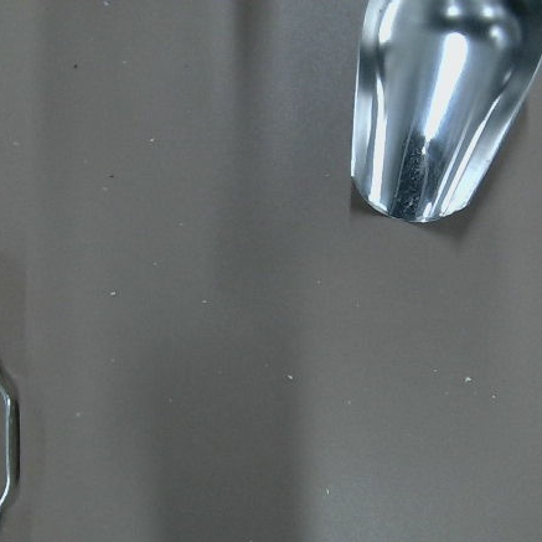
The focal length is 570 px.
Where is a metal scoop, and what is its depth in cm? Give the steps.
Pixel: (443, 99)
Endpoints: (353, 103), (517, 114)
Size in pixels = sqrt((517 - 353)**2 + (114 - 103)**2) = 164 px
True size ~ 8.9 cm
Depth = focal length * true size / size in pixels = 570 * 8.9 / 164 = 30.9 cm
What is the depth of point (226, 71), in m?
0.350
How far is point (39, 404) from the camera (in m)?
0.348
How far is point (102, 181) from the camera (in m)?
0.352
